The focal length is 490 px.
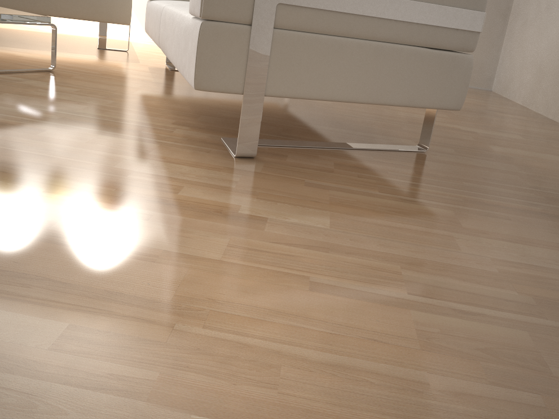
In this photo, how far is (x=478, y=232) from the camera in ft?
3.79

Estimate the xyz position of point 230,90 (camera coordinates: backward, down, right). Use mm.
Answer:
(-1315, -323, -132)

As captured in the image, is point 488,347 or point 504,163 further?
point 504,163

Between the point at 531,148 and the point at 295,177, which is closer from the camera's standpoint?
the point at 295,177

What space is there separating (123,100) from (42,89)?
0.32 metres

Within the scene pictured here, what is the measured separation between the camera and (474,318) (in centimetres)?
82

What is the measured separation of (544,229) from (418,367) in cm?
72

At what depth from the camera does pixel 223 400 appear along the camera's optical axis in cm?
59

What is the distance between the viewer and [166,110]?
6.01 feet

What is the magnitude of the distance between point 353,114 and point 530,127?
3.41 ft

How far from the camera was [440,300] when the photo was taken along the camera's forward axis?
857 mm

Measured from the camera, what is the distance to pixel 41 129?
4.58ft

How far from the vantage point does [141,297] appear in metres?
0.74

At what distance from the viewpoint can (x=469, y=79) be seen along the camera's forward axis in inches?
61.1

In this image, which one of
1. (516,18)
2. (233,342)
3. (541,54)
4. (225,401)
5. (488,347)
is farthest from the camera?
(516,18)

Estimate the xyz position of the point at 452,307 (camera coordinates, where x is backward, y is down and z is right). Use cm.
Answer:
(-84, 16, 28)

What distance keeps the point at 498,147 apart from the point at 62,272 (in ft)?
5.89

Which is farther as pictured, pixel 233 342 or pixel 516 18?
pixel 516 18

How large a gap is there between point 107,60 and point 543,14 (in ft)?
9.49

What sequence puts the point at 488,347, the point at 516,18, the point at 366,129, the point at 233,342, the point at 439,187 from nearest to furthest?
the point at 233,342 < the point at 488,347 < the point at 439,187 < the point at 366,129 < the point at 516,18

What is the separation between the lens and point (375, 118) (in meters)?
2.25

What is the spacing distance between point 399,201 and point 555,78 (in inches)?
93.1

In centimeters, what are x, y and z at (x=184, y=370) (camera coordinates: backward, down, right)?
(-62, 19, -11)
